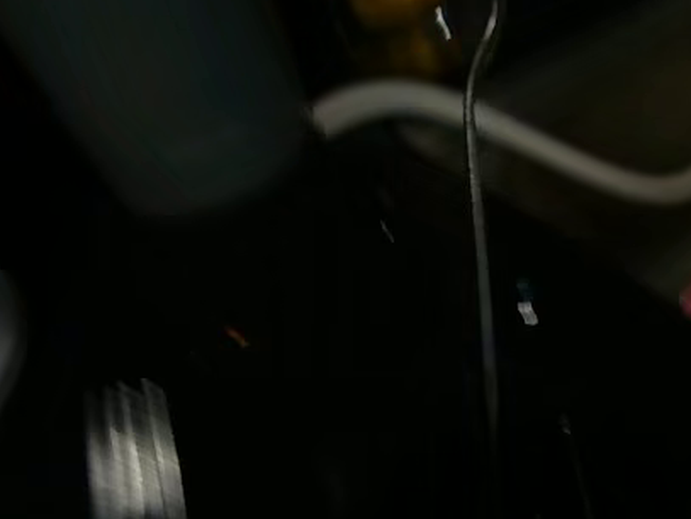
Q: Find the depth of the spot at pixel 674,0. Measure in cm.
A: ~43.2cm.
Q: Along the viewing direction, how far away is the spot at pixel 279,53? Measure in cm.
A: ~33.4cm.
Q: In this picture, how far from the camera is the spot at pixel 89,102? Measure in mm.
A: ~307mm.
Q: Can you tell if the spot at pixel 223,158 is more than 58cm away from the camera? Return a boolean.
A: False
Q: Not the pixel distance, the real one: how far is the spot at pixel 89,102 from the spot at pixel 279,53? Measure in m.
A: ~0.087m.
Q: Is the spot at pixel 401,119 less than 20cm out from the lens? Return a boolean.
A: False
